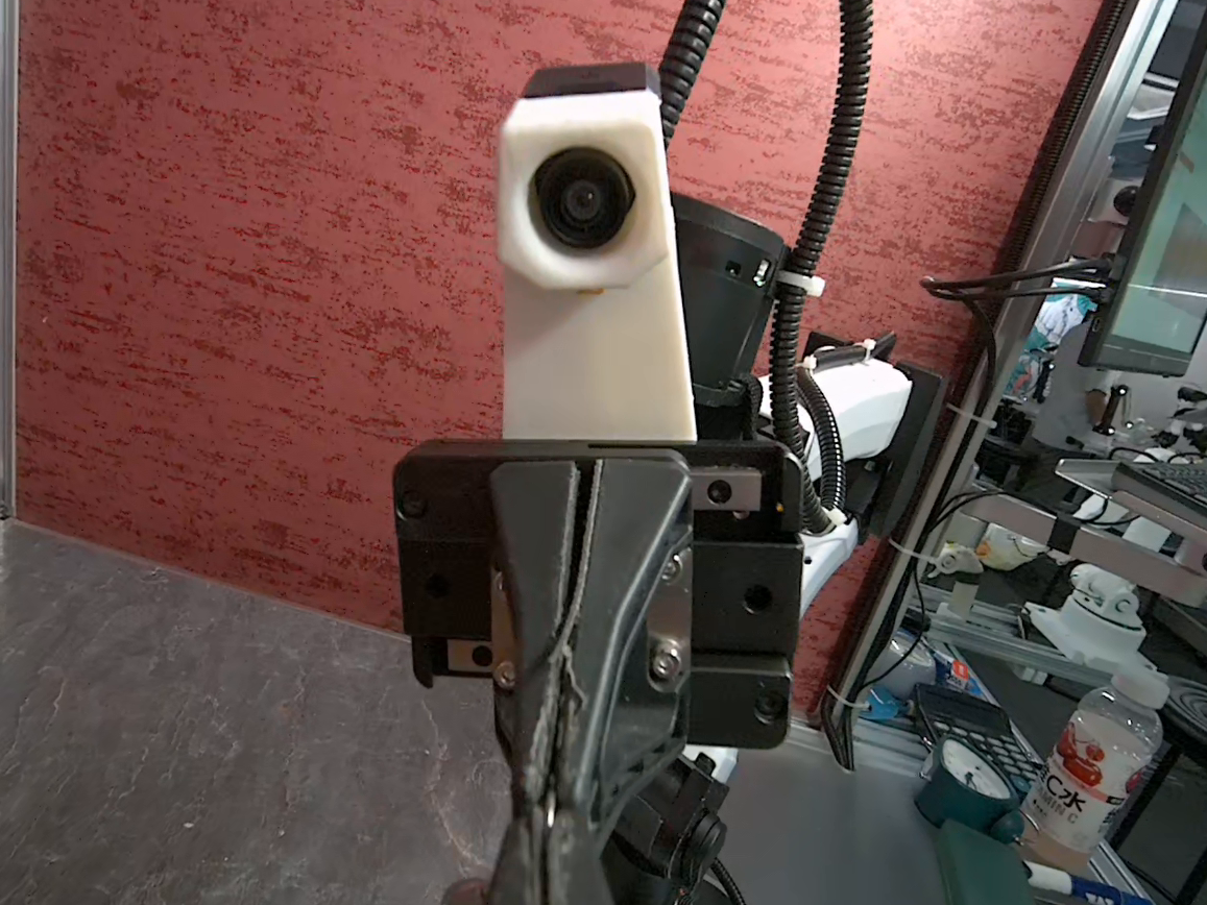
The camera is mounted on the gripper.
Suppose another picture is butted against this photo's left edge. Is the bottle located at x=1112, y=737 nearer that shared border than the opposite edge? no
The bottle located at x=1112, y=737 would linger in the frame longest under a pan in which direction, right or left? right
